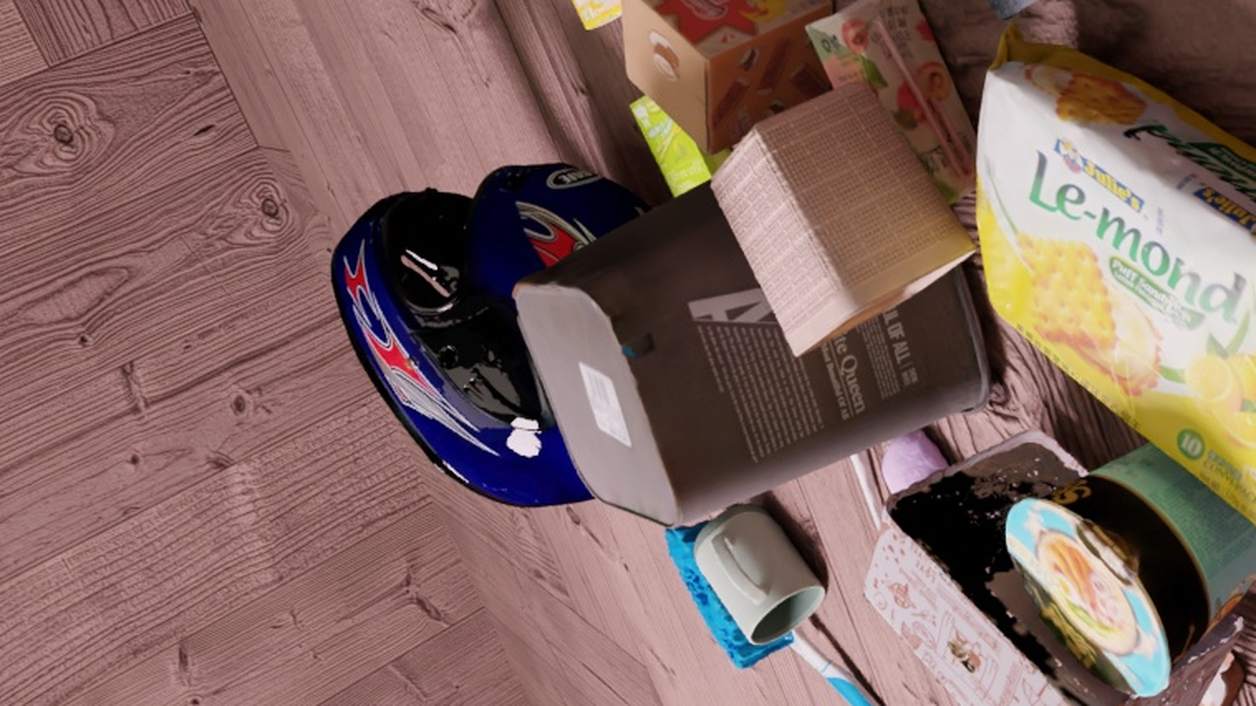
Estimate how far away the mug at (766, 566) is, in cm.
136.2
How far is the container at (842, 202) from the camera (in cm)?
81.0
